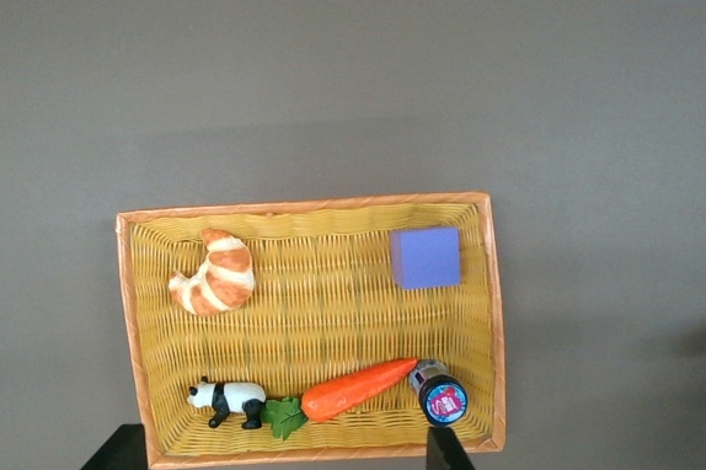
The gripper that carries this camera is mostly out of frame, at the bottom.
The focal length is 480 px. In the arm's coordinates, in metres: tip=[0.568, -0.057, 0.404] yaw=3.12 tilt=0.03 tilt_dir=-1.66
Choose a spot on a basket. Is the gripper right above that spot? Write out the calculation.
Basket: pixel (327, 313)
Going straight down, the gripper lands at: (307, 308)
Offset right in the image ~ 0.023 m
Offset up in the image ~ -0.006 m
Image right, in the arm's axes = (cos(yaw), sin(yaw)) = (cos(3.12), sin(3.12)) = (-1.000, 0.022)
Image up, in the arm's axes = (-sin(yaw), cos(yaw)) = (-0.022, -1.000)
Move = offset right * image right + offset up * image up = 0.023 * (-1.000, 0.022) + (-0.006) * (-0.022, -1.000) = (-0.023, 0.007) m
Target = tip + move = (0.568, -0.057) + (-0.023, 0.007) = (0.545, -0.050) m
Length of the move = sqrt((-0.023)**2 + 0.007**2) = 0.024 m
Lined up (within 0.02 m)? 0.024 >= 0.02, so no
